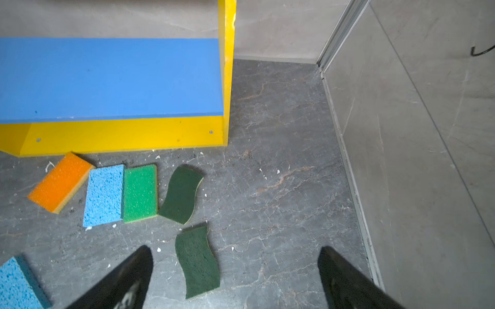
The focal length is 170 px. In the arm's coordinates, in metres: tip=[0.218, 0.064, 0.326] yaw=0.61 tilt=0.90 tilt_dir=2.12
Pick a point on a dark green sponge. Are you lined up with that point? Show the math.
Dark green sponge: pixel (195, 255)
Spot straight below the gripper: (225, 243)
Error right in the picture ~ -0.060 m
Error up in the picture ~ -0.021 m
Picture right, in the arm's axes = (cos(yaw), sin(yaw)) = (cos(0.61), sin(0.61)) = (0.820, 0.573)
Picture up, in the arm's axes = (-sin(yaw), cos(yaw)) = (-0.573, 0.820)
Move = error right * picture right + error up * picture up = -0.060 * (0.820, 0.573) + (-0.021) * (-0.573, 0.820) = (-0.037, -0.052) m
New position = tip + move = (0.218, 0.064) + (-0.037, -0.052) = (0.181, 0.012) m
Distance to move = sqrt((-0.037)**2 + (-0.052)**2) = 0.064 m
Lined up (within 0.02 m)? 0.064 >= 0.02, so no
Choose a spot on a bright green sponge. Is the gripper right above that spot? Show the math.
Bright green sponge: pixel (140, 177)
Spot straight below the gripper: (225, 243)
Error right in the picture ~ -0.200 m
Error up in the picture ~ 0.130 m
Picture right, in the arm's axes = (cos(yaw), sin(yaw)) = (cos(0.61), sin(0.61)) = (0.820, 0.573)
Picture up, in the arm's axes = (-sin(yaw), cos(yaw)) = (-0.573, 0.820)
Move = error right * picture right + error up * picture up = -0.200 * (0.820, 0.573) + 0.130 * (-0.573, 0.820) = (-0.238, -0.008) m
New position = tip + move = (0.218, 0.064) + (-0.238, -0.008) = (-0.020, 0.056) m
Distance to move = sqrt((-0.238)**2 + (-0.008)**2) = 0.238 m
Lined up (within 0.02 m)? 0.238 >= 0.02, so no
